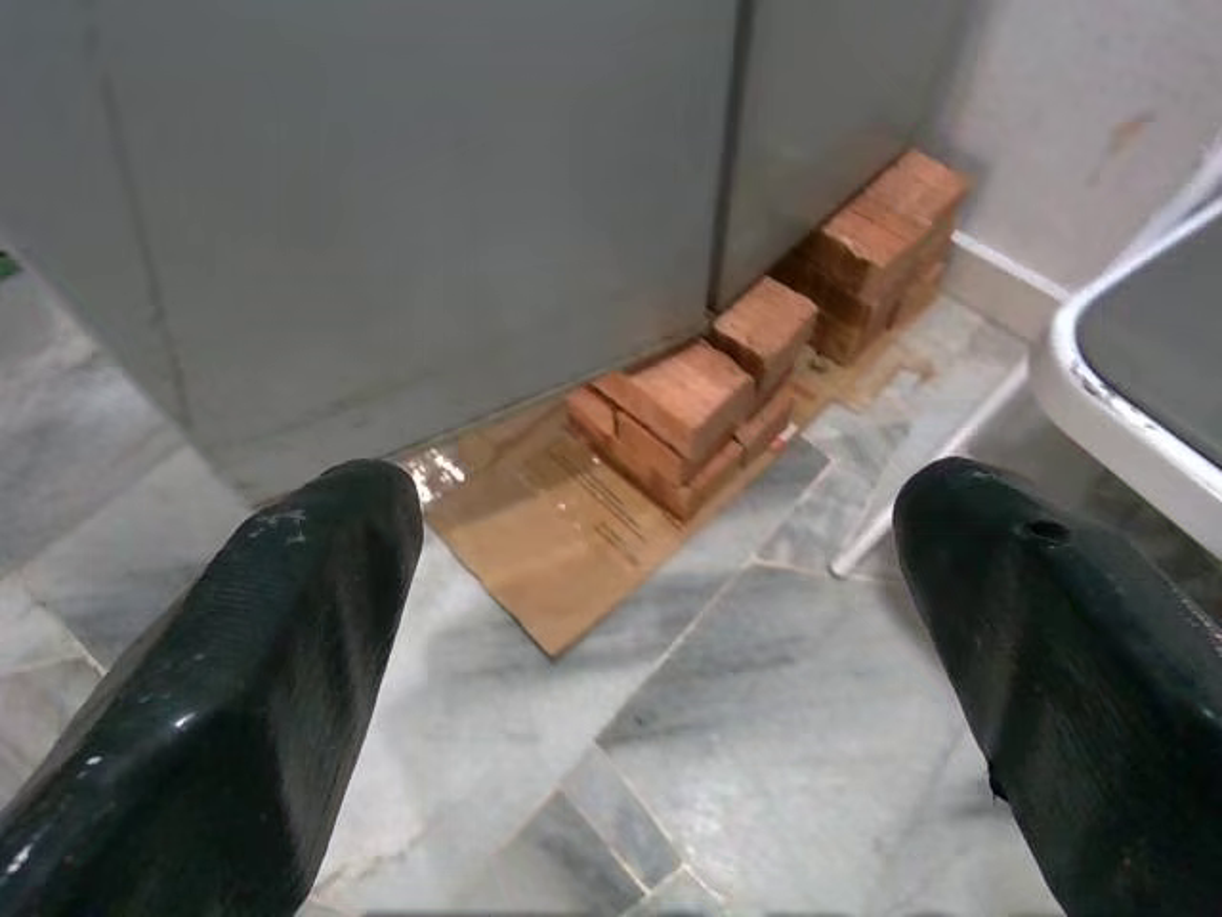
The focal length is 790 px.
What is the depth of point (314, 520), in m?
0.075
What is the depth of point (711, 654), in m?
0.799
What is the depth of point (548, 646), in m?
0.797
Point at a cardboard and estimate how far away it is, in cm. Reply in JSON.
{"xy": [562, 526], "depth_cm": 86.9}
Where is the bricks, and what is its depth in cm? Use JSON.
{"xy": [699, 402], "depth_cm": 72.6}
